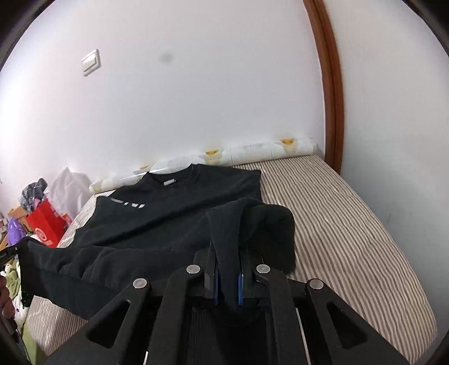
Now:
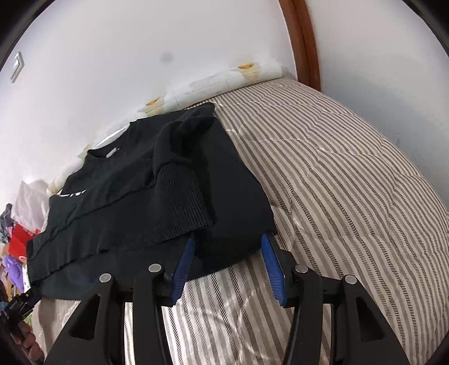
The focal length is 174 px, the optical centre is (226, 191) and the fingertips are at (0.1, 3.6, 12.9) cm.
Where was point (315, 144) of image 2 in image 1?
[323, 216]
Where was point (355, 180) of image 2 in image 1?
[342, 242]
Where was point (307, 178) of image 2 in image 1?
[314, 239]
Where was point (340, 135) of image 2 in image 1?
[340, 211]
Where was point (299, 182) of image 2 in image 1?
[308, 241]
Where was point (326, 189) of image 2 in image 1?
[322, 246]
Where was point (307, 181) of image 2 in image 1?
[313, 241]
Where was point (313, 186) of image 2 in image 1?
[315, 243]
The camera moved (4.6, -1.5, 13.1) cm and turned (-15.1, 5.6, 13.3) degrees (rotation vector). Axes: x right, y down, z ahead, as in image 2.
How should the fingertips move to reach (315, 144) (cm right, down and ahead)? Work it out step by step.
Same point in image 1: (323, 216)
Lens distortion: too large to triangulate
Depth by eye ≈ 21.2 cm
Right of the camera ≈ 12.4 cm
Down from the camera ≈ -6.6 cm
From the fingertips = (right, down, depth) - fingertips = (12.4, -6.6, 21.2) - (0.1, 3.6, 12.9) = (12.3, -10.2, 8.3) cm
Between the fingers? no
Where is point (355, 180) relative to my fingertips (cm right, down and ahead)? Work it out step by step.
Same point in image 1: (342, 242)
Lens distortion: too large to triangulate
Depth by eye ≈ 16.0 cm
Right of the camera ≈ 15.0 cm
Down from the camera ≈ -1.3 cm
From the fingertips = (right, down, depth) - fingertips = (15.0, -1.3, 16.0) - (0.1, 3.6, 12.9) = (14.9, -4.9, 3.1) cm
Between the fingers? no
